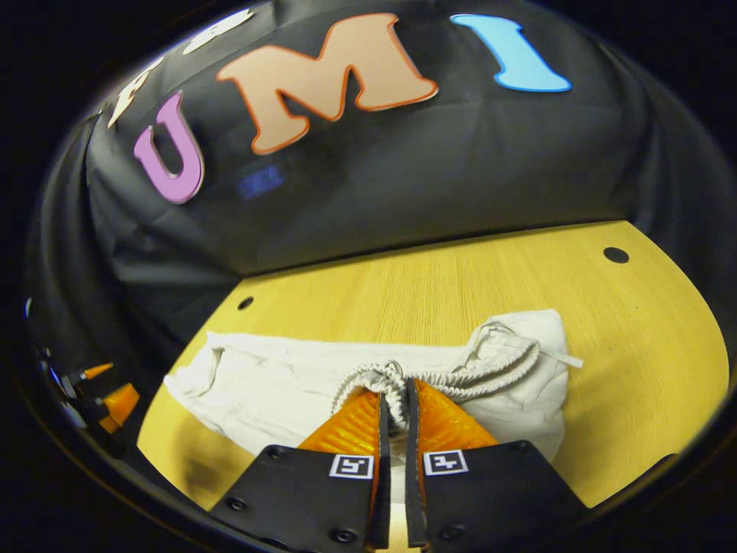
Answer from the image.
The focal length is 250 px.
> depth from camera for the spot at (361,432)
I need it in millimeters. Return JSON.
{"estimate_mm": 86}
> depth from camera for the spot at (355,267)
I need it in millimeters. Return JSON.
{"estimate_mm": 555}
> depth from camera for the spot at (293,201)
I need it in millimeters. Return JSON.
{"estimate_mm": 519}
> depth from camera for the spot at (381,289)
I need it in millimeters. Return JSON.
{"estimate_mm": 452}
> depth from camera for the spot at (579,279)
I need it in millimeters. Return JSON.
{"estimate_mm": 284}
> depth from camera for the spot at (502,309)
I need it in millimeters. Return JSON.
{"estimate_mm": 307}
